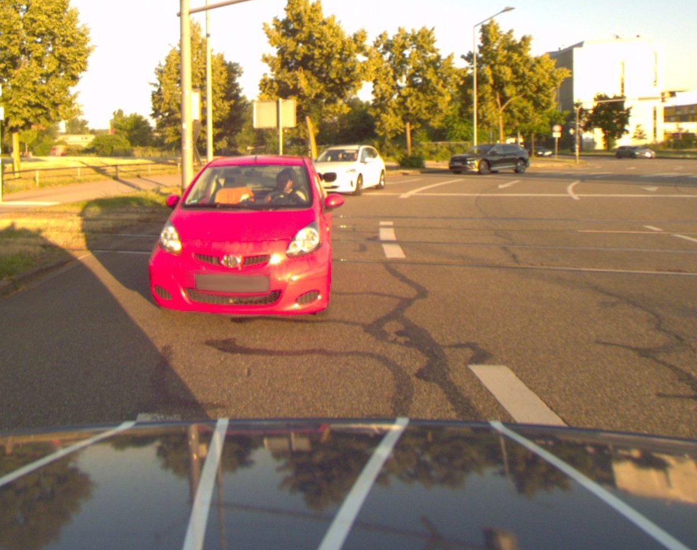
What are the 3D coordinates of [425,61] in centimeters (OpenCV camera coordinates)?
(472, -1318, 3306)

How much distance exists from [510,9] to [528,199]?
75.0 feet

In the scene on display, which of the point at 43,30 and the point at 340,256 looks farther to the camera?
the point at 43,30

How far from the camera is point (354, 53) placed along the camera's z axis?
2341cm

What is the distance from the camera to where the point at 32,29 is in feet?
57.1

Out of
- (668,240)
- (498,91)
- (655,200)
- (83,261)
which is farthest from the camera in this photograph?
(498,91)

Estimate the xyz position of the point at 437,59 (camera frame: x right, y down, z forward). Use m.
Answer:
(5.39, -13.16, 32.70)

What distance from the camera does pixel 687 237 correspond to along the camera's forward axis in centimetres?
1032

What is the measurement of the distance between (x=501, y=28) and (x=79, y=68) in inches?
1226

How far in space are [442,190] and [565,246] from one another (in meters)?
10.6

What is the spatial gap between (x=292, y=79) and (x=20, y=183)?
13390 mm

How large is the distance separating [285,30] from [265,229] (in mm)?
23592

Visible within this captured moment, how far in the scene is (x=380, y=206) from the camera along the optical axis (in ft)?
48.1

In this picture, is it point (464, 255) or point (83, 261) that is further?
point (464, 255)

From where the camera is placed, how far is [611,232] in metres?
10.7

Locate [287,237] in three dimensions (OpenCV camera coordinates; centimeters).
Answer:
(-58, -33, 483)

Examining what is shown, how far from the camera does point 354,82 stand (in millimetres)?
24374

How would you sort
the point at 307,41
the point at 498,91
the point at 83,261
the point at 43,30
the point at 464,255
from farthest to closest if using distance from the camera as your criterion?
1. the point at 498,91
2. the point at 307,41
3. the point at 43,30
4. the point at 464,255
5. the point at 83,261

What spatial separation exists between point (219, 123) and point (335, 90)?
7.25 m

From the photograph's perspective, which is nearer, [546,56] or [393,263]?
[393,263]

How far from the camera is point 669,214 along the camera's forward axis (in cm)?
1316

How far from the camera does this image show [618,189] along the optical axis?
65.2 ft

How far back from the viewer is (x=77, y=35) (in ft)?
64.4
